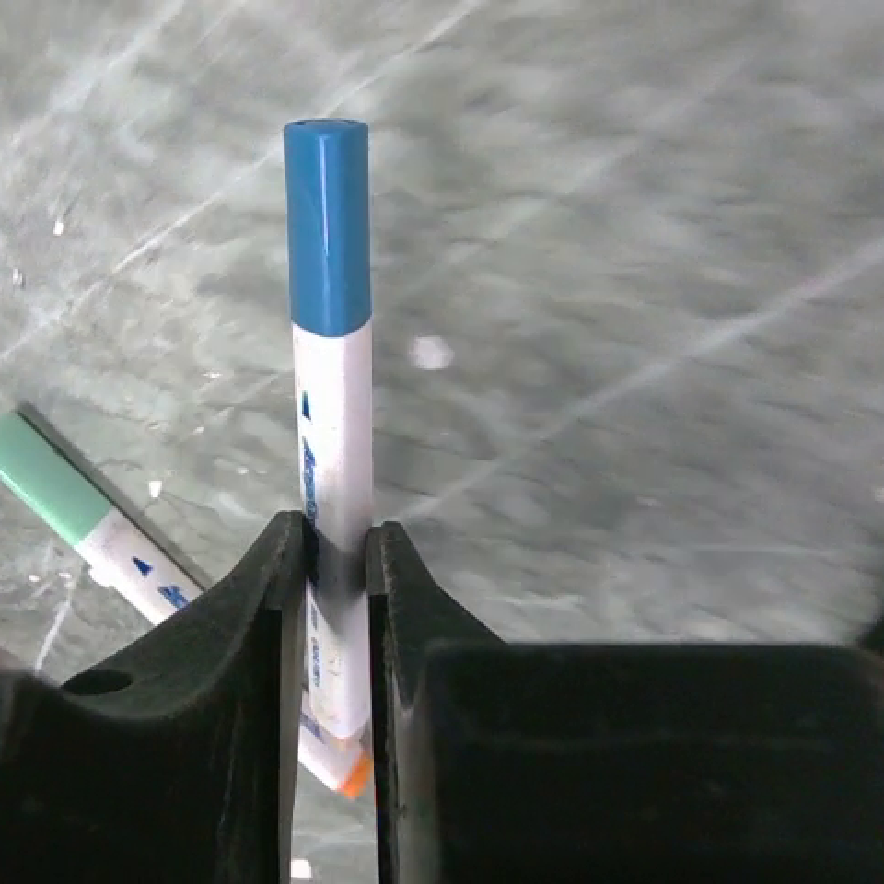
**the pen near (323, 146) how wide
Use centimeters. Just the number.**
1.2

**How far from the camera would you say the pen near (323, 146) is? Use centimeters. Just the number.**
10.8

